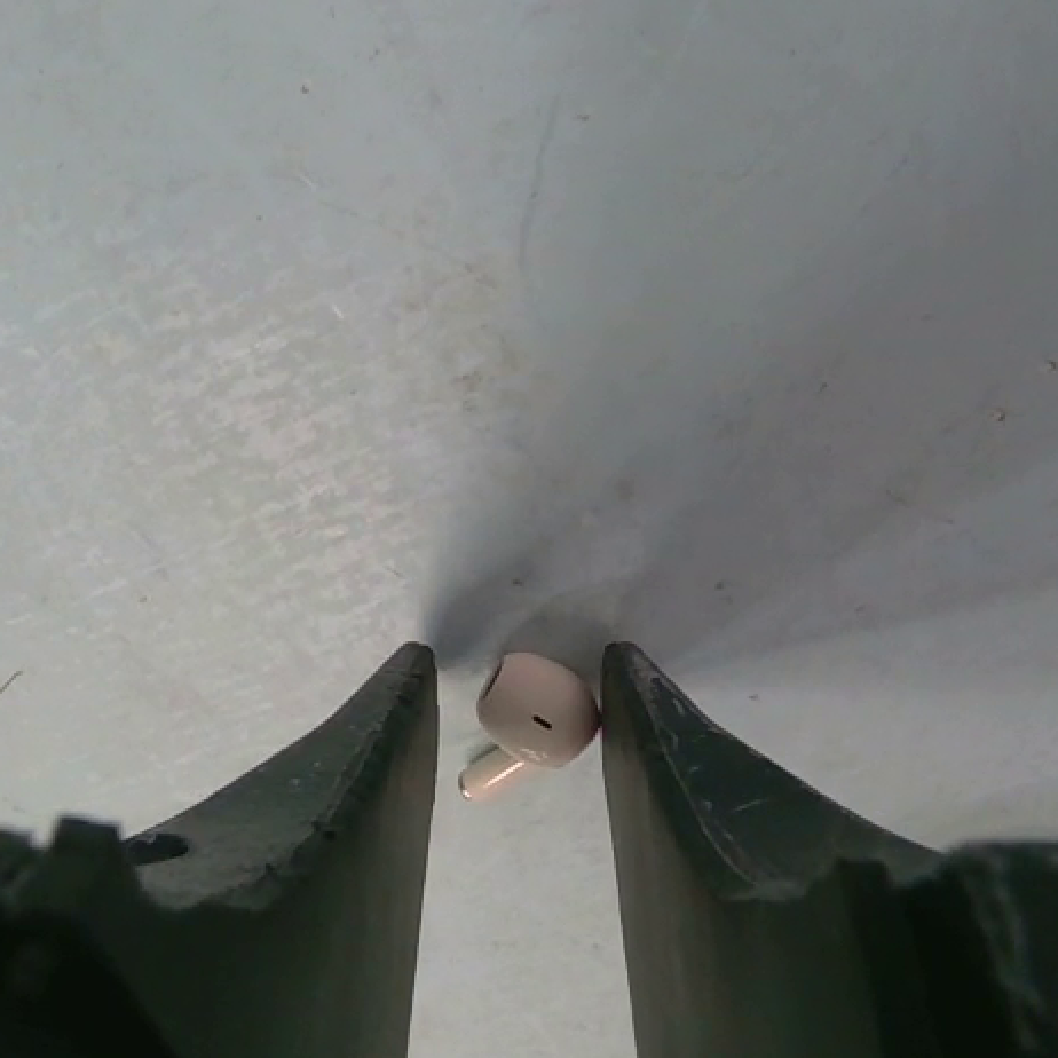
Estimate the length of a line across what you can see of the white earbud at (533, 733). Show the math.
Real span: about 1.6 cm
Edge pixels: (482, 722), (585, 746)
Span in pixels = sqrt((585 - 482)^2 + (746 - 722)^2) = 106 px
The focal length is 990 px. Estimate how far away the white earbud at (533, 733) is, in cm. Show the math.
Distance from the camera = focal length * real span / span in pixels = 990 * 1.6 / 106 = 14.9 cm
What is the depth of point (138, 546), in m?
0.147
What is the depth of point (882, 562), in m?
0.137
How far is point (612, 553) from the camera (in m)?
0.140
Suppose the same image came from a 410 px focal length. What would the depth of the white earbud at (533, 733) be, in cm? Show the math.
Distance from the camera = focal length * real span / span in pixels = 410 * 1.6 / 106 = 6.2 cm
